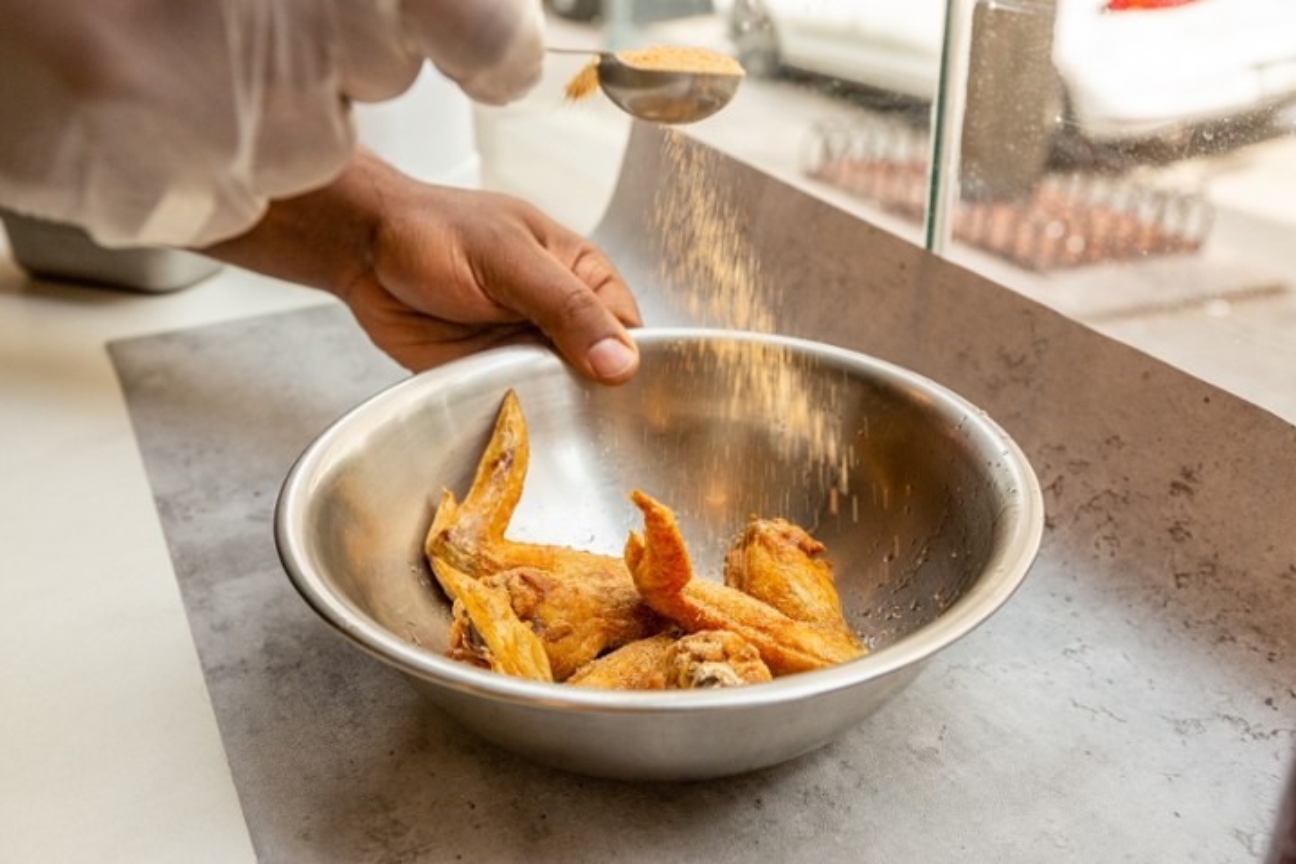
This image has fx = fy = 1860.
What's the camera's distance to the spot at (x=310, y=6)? 0.472m
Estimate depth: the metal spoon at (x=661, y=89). 0.737m
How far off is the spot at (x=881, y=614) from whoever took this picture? 0.697m
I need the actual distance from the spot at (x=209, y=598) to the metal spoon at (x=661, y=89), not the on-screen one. 0.268m
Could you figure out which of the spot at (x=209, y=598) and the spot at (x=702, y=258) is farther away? the spot at (x=702, y=258)
